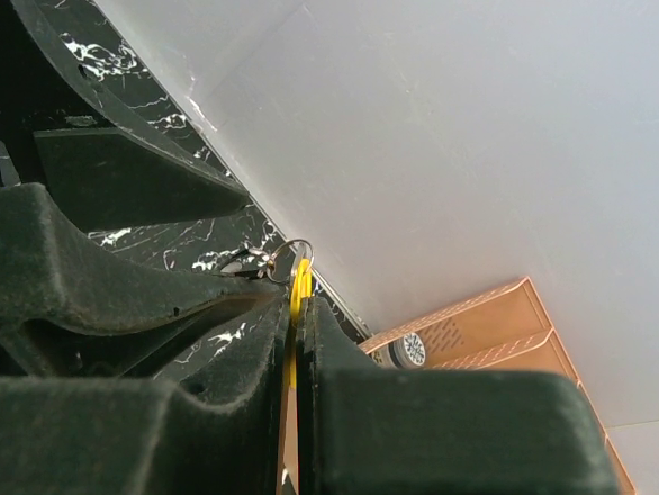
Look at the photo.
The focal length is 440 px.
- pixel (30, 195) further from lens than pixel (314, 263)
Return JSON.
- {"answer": false}
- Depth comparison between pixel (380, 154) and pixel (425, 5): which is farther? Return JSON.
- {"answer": "pixel (380, 154)"}
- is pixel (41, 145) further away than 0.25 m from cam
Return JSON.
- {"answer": false}
